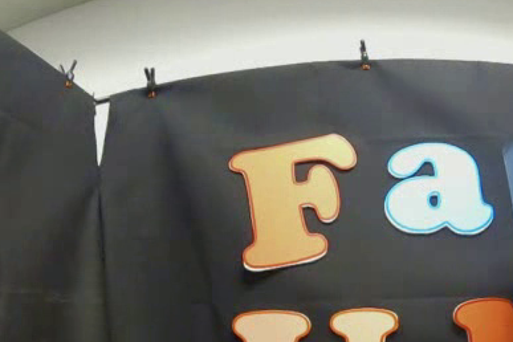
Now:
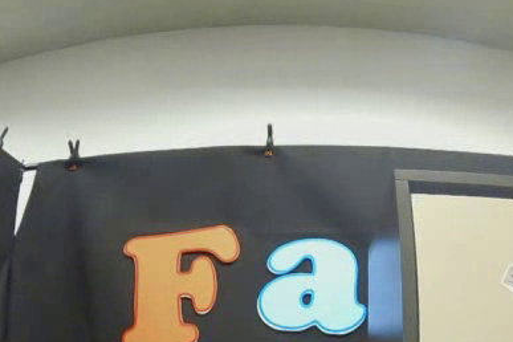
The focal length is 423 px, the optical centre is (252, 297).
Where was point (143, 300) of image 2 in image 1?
[261, 213]
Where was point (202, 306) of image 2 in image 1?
[326, 215]
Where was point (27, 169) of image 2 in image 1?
[99, 102]
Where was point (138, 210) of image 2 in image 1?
[237, 126]
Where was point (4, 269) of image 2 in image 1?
[94, 201]
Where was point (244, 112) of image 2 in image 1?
[306, 37]
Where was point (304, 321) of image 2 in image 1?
[434, 223]
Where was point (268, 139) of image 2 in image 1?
[362, 54]
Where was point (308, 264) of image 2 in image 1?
[429, 167]
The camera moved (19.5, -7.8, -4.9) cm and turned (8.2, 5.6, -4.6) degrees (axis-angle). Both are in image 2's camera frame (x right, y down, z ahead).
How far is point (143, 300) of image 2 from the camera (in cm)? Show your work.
In image 1: (261, 213)
Lens distortion: too large to triangulate
Estimated depth ≈ 99.0 cm
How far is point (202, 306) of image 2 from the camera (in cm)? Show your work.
In image 1: (326, 215)
Lens distortion: too large to triangulate
Estimated depth ≈ 96.4 cm
